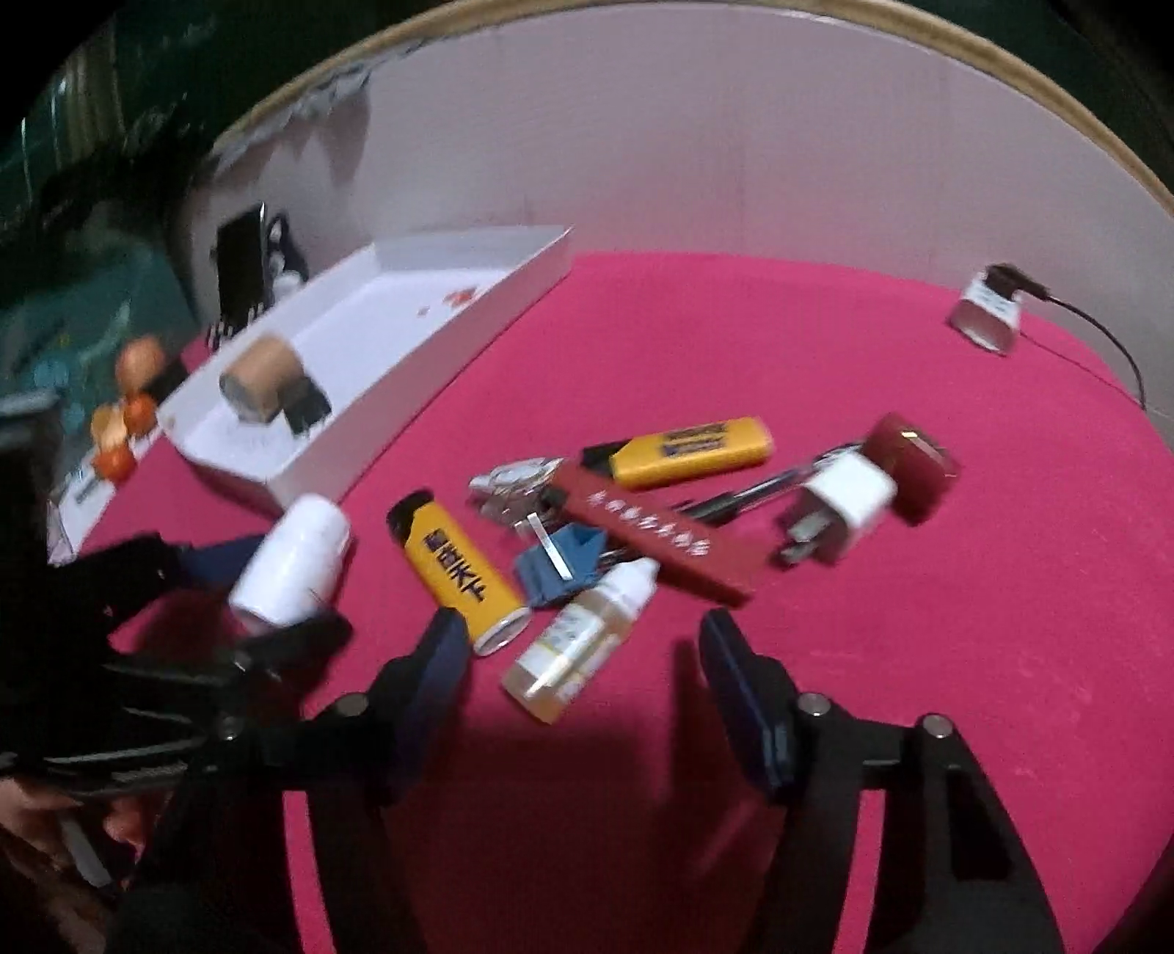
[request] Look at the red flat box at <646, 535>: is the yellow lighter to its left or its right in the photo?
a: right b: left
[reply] b
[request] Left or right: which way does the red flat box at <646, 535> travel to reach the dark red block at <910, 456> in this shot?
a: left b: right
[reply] b
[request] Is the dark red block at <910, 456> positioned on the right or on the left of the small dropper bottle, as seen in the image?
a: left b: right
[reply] b
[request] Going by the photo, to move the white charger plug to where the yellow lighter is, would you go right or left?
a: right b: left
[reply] b
